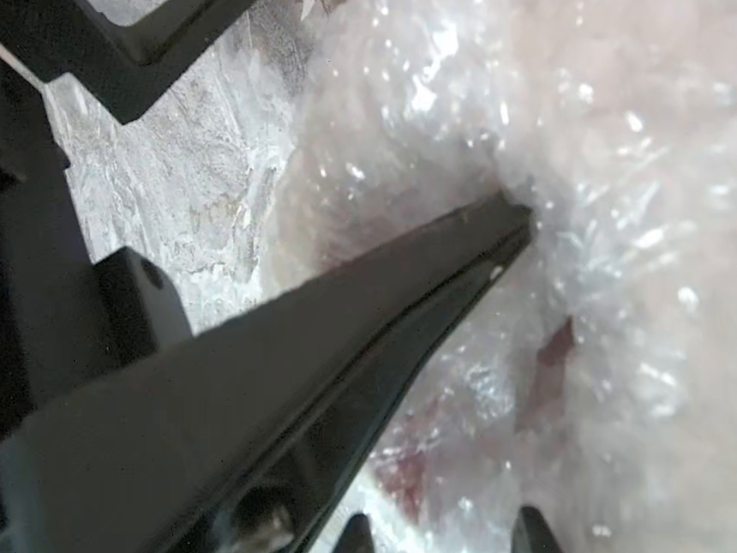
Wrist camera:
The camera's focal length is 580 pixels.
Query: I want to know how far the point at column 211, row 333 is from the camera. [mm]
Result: 75 mm
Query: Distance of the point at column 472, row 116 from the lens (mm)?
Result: 91 mm
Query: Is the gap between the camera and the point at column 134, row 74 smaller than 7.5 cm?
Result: nope
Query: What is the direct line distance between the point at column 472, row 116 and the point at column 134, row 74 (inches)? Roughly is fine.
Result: 4 in
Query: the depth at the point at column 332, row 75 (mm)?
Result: 112 mm
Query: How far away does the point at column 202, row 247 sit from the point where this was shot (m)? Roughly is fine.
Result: 0.37 m
